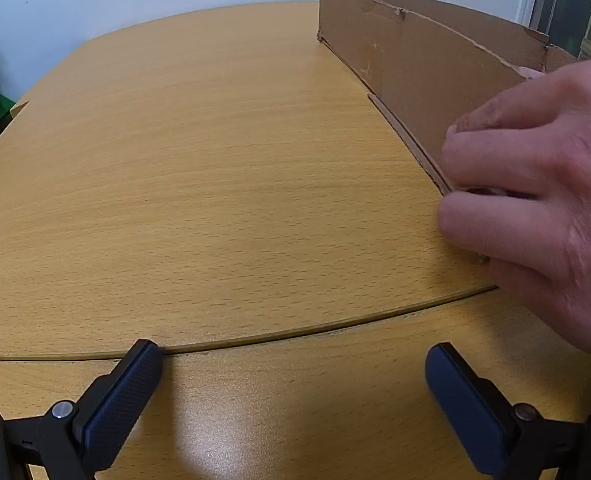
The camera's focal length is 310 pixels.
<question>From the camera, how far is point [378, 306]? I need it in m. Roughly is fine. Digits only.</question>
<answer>0.12</answer>
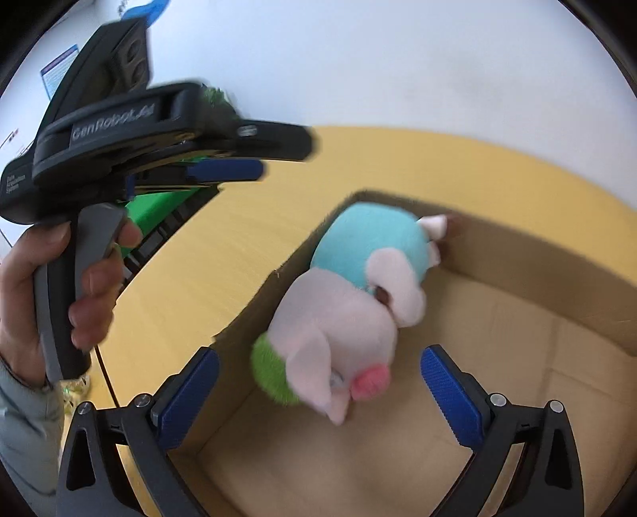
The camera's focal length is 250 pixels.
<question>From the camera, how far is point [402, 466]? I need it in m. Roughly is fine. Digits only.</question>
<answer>0.12</answer>
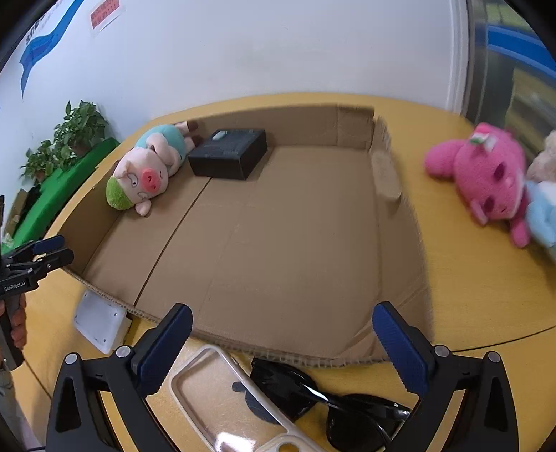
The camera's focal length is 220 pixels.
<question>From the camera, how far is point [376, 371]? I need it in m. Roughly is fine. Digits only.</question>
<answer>0.14</answer>
